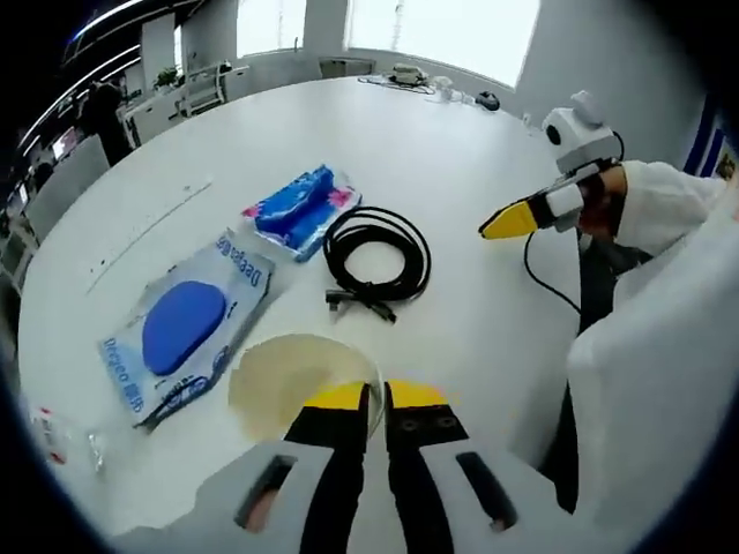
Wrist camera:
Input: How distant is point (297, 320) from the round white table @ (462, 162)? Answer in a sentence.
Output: The real-world distance between the round white table @ (462, 162) and point (297, 320) is approximately 437 millimeters.
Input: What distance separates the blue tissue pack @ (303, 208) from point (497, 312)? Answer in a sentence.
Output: Between the blue tissue pack @ (303, 208) and point (497, 312), the distance is 243 millimeters.
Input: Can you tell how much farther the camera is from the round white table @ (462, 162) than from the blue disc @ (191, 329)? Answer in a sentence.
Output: Measured from the camera, the round white table @ (462, 162) sits behind the blue disc @ (191, 329) by 274 millimeters.
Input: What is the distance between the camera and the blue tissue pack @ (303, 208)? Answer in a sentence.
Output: The distance between the lens and the blue tissue pack @ (303, 208) is 265 millimeters.
